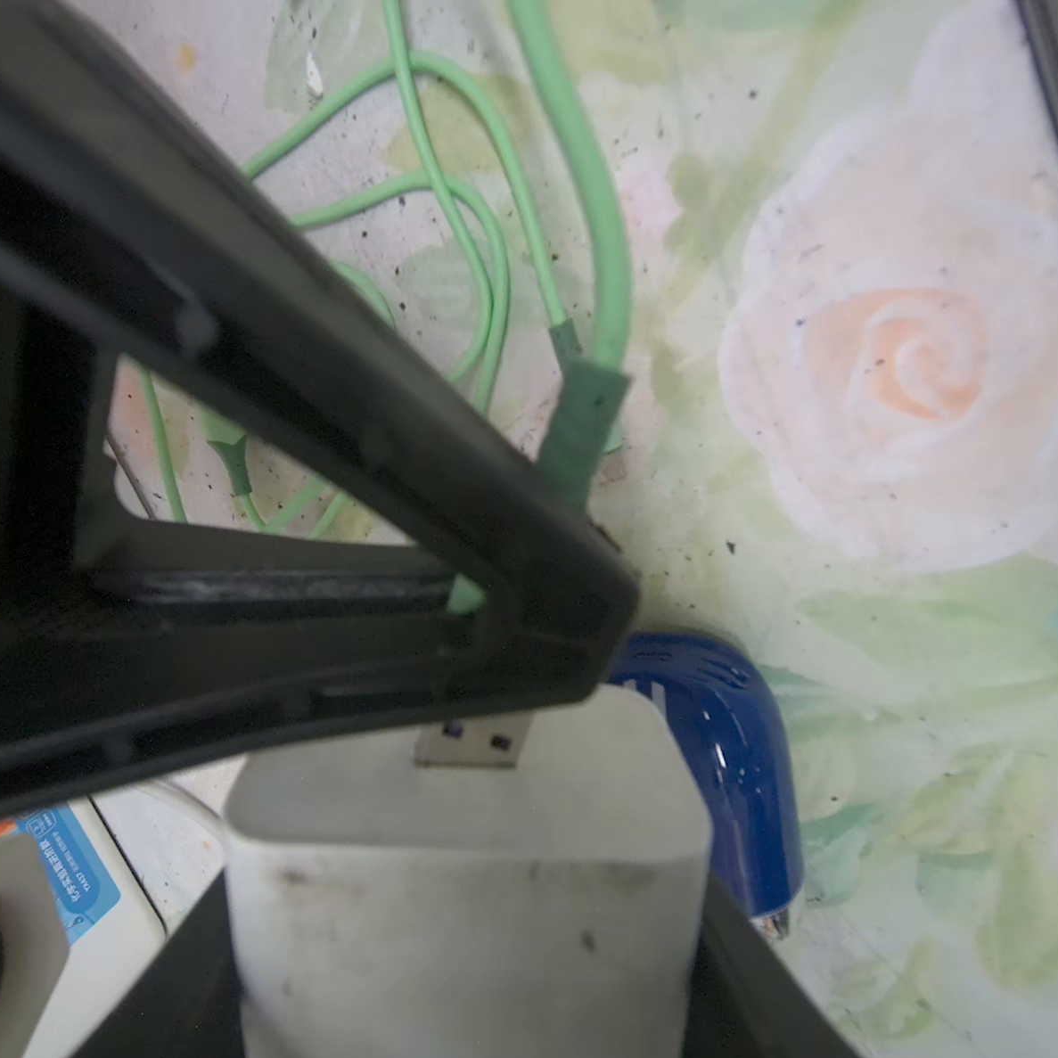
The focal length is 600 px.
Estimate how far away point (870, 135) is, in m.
0.111
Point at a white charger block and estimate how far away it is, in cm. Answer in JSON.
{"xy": [465, 915], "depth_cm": 6.4}
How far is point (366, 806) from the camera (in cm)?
6.8
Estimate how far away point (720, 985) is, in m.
0.064
